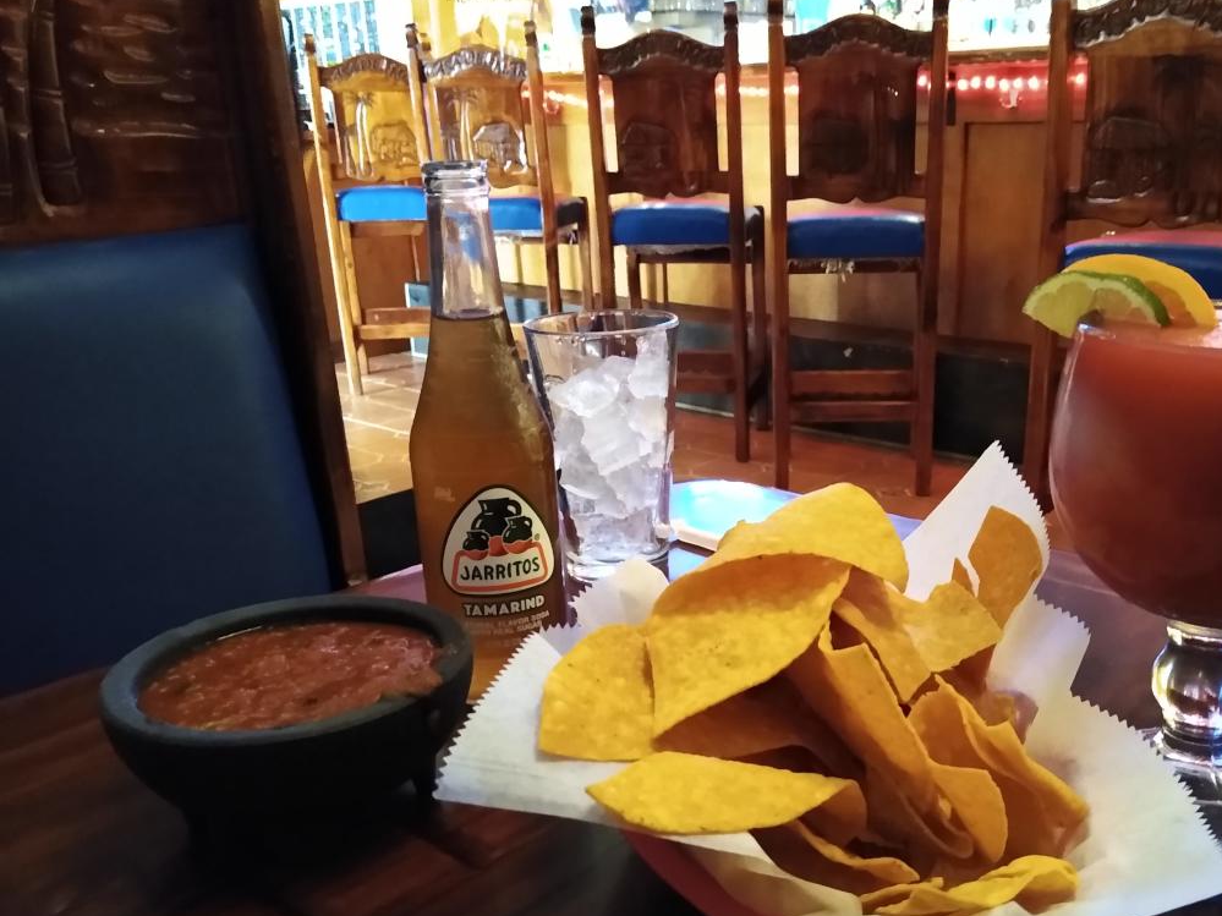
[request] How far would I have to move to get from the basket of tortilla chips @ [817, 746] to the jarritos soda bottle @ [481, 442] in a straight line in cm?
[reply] 24 centimeters.
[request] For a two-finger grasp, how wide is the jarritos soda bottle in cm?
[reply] 6 centimeters.
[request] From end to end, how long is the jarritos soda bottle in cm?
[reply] 21 centimeters.
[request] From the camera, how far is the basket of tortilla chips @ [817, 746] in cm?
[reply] 55 centimeters.
